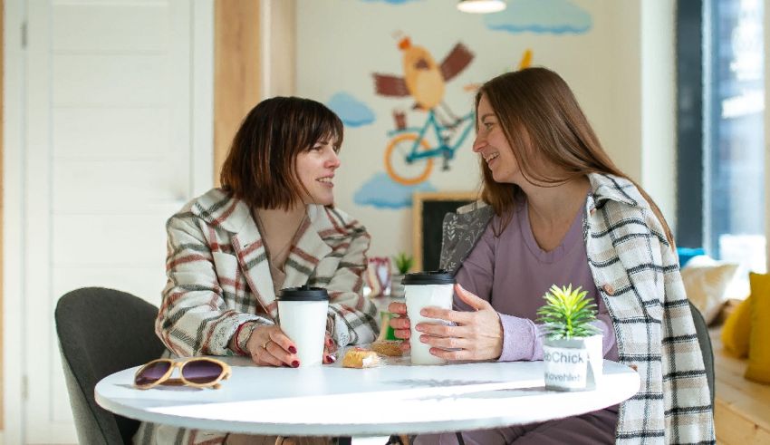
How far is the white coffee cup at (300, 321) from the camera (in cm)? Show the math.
Opposite edges: (304, 285), (304, 367)
Real size ≈ 13.7 cm
Apparent size = 367 - 285 = 82 px
Focal length ≈ 900 px
Distance = focal length × real size / apparent size = 900 × 13.7 / 82 = 150.4 cm
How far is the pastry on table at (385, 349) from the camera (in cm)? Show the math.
Opposite edges: (370, 348), (402, 348)
Real size ≈ 5.9 cm
Apparent size = 402 - 370 = 32 px
Distance = focal length × real size / apparent size = 900 × 5.9 / 32 = 165.9 cm
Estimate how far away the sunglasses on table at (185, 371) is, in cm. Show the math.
Opposite edges: (135, 374), (230, 372)
Real size ≈ 13.8 cm
Apparent size = √((230 - 135)² + (374 - 372)²) = 95 px
Distance = focal length × real size / apparent size = 900 × 13.8 / 95 = 130.7 cm
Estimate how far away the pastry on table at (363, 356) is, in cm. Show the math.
Opposite edges: (342, 357), (380, 360)
Real size ≈ 6.4 cm
Apparent size = √((380 - 342)² + (360 - 357)²) = 38 px
Distance = focal length × real size / apparent size = 900 × 6.4 / 38 = 151.6 cm
